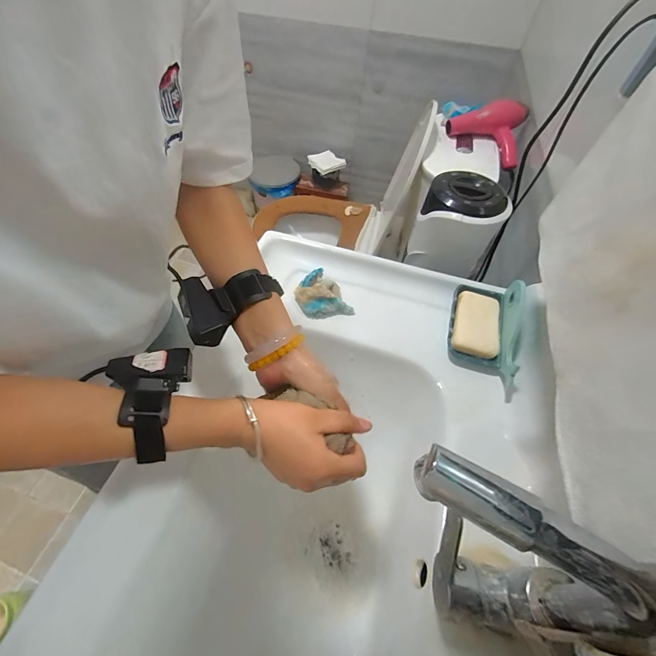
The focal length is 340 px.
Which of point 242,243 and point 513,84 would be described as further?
point 513,84

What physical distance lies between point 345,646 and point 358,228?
1.150 meters

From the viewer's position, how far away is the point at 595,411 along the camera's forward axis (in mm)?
261

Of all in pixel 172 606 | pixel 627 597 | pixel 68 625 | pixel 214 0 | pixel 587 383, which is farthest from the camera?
pixel 172 606

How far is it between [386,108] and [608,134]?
4.557 feet

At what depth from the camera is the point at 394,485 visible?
0.493m

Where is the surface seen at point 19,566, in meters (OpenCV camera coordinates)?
(-0.901, 0.688, 1.005)

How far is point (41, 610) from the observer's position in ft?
1.000

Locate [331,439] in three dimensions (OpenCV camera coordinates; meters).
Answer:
(0.002, 0.096, 0.311)

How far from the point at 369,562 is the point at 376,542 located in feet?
0.076

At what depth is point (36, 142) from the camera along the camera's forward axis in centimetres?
17.6

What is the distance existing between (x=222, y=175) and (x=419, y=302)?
14.59 inches

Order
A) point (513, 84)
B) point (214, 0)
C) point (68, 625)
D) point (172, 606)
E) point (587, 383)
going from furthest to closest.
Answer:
point (513, 84) > point (172, 606) > point (68, 625) > point (587, 383) > point (214, 0)

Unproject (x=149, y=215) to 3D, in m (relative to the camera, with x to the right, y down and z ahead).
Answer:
(-0.149, -0.095, 0.270)

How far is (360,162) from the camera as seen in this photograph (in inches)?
63.28

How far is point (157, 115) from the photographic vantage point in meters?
0.222

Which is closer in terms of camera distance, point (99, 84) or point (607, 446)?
point (99, 84)

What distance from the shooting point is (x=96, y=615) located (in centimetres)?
32.3

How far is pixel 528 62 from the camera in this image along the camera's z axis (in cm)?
110.1

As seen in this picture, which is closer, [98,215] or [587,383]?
[98,215]

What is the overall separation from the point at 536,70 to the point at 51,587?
5.282 ft

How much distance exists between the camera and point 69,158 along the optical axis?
7.70 inches

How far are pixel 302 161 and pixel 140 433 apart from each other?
5.483 feet
